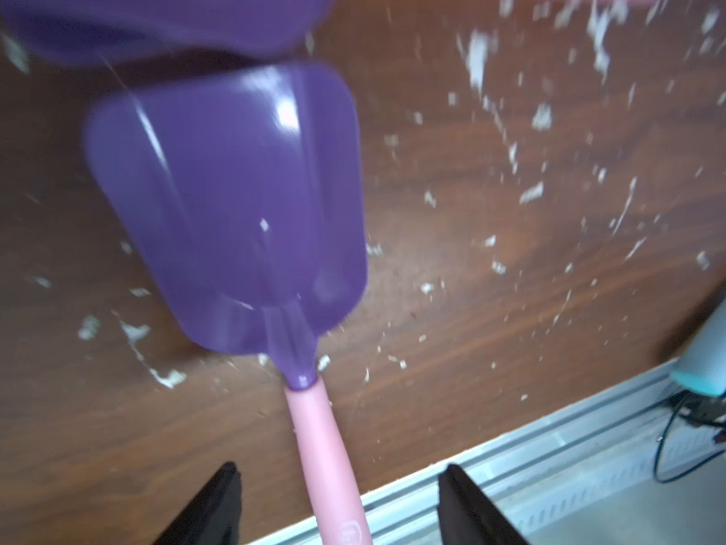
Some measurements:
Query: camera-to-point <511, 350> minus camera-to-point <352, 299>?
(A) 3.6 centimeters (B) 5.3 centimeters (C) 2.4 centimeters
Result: B
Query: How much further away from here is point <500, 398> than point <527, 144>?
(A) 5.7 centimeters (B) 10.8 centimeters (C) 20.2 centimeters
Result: A
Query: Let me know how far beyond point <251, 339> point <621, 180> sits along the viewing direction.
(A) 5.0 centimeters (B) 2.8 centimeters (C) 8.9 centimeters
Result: A
